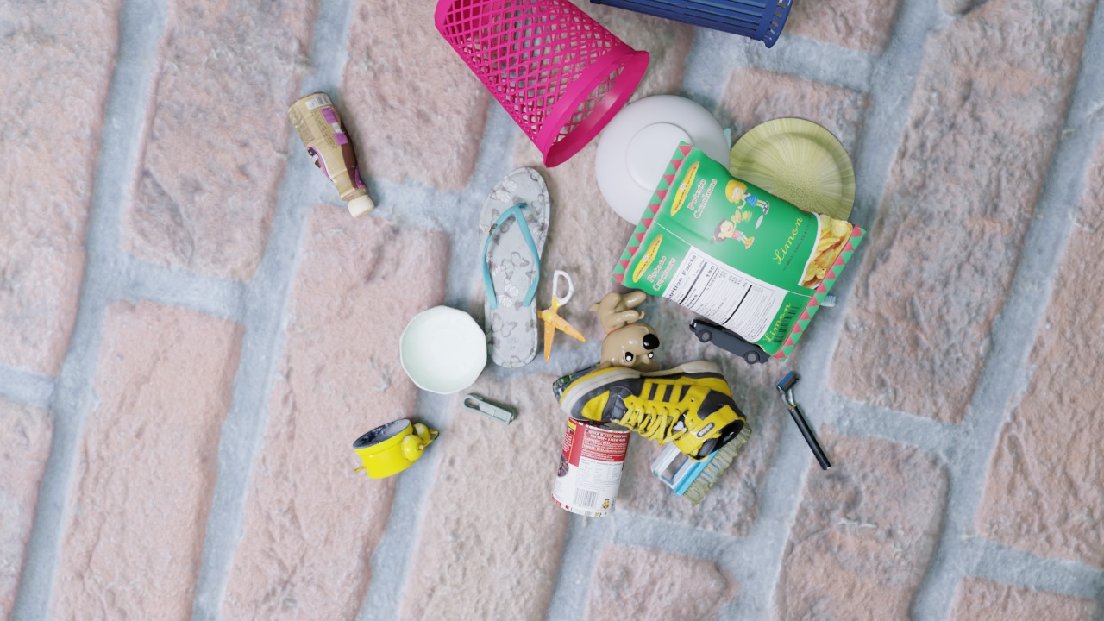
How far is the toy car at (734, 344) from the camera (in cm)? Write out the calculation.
Opposite edges: (689, 324), (768, 360)
Real size across the line of sight ~ 11.6 cm
Size in the image = sqrt((768 - 689)**2 + (360 - 324)**2) = 87 px
Focal length ~ 790 px
Distance from the camera = focal length * real size / size in the image = 790 * 11.6 / 87 = 105.3 cm
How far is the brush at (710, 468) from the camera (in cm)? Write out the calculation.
Opposite edges: (748, 423), (686, 498)
Real size across the line of sight ~ 13.1 cm
Size in the image = sqrt((748 - 686)**2 + (498 - 423)**2) = 97 px
Distance from the camera = focal length * real size / size in the image = 790 * 13.1 / 97 = 106.7 cm
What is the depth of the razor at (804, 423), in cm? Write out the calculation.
Opposite edges: (789, 371), (825, 470)
Real size across the line of sight ~ 14.4 cm
Size in the image = sqrt((825 - 789)**2 + (470 - 371)**2) = 105 px
Distance from the camera = focal length * real size / size in the image = 790 * 14.4 / 105 = 108.3 cm
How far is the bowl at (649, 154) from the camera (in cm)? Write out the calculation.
Opposite edges: (598, 186), (713, 115)
Real size across the line of sight ~ 17.5 cm
Size in the image = sqrt((713 - 598)**2 + (186 - 115)**2) = 135 px
Distance from the camera = focal length * real size / size in the image = 790 * 17.5 / 135 = 102.4 cm
